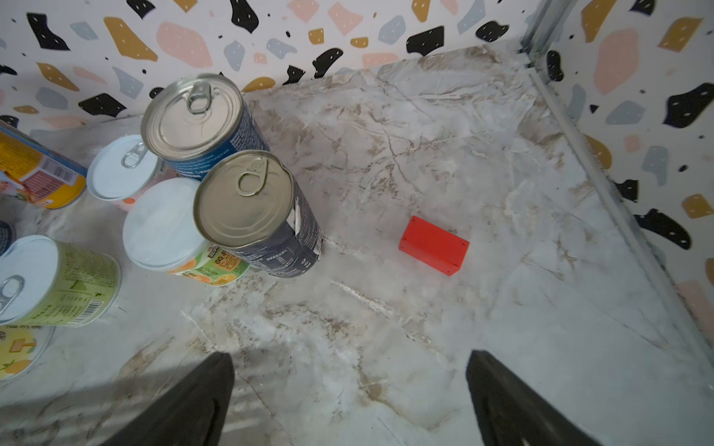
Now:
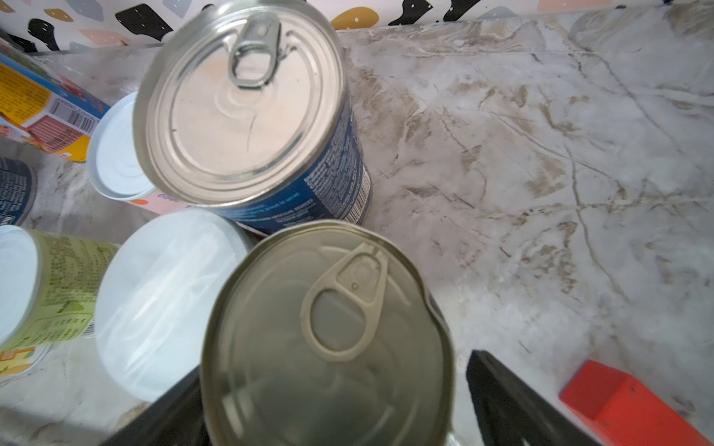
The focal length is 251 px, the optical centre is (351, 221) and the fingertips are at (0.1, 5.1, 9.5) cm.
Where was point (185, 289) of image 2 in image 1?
[176, 211]
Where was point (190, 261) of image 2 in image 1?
[176, 199]
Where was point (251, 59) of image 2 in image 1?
[198, 101]
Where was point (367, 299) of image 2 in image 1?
[260, 172]
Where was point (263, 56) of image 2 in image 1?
[203, 99]
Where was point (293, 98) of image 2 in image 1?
[220, 113]
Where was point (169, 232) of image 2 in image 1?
[161, 190]
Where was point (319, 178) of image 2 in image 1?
[238, 143]
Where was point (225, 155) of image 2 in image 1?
[191, 139]
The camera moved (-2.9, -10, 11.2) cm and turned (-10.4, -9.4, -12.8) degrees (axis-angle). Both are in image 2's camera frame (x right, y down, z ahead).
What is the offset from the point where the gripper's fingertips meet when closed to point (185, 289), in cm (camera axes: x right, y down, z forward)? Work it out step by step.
Same point in image 1: (176, 211)
Lens distortion: small
Without the rotation = (176, 211) rotated by (10.4, 9.4, 12.8) degrees = (237, 135)
Disparity in y = 135 - 289 = -154 px
Pixels from centre = 135 - 221 = -86 px
Depth = (focal length · move down - pixels from centre · move ahead) / disparity = (251 · (-10) - (-86) · 11.2) / (-154) = (-2510 - (-963.2)) / (-154) = -1546.8 / (-154) = 10.0 cm
Right of the camera = (x - centre x) · depth / focal length = (185 - 351) · 10.0 / 251 = -6.6 cm
Down from the camera = (y - centre y) · depth / focal length = (289 - 221) · 10.0 / 251 = 2.7 cm
Offset = (right, down, depth) - fingertips = (-6.6, 2.7, 10.0) - (0.1, 5.1, 9.5) = (-6.7, -2.4, 0.5) cm
Is that point where the fingertips would close? no
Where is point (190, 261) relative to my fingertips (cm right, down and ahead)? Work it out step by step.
Same point in image 1: (176, 199)
Lens distortion: small
Without the rotation = (176, 199) rotated by (10.4, 9.4, 12.8) degrees = (238, 124)
Disparity in y = 124 - 261 = -137 px
Pixels from centre = 124 - 221 = -97 px
Depth = (focal length · move down - pixels from centre · move ahead) / disparity = (251 · (-10) - (-97) · 11.2) / (-137) = (-2510 - (-1086.4)) / (-137) = -1423.6 / (-137) = 10.4 cm
Right of the camera = (x - centre x) · depth / focal length = (190 - 351) · 10.4 / 251 = -6.7 cm
Down from the camera = (y - centre y) · depth / focal length = (261 - 221) · 10.4 / 251 = 1.7 cm
Offset = (right, down, depth) - fingertips = (-6.7, 1.7, 10.4) - (0.1, 5.1, 9.5) = (-6.8, -3.4, 0.9) cm
Is that point where the fingertips would close? no
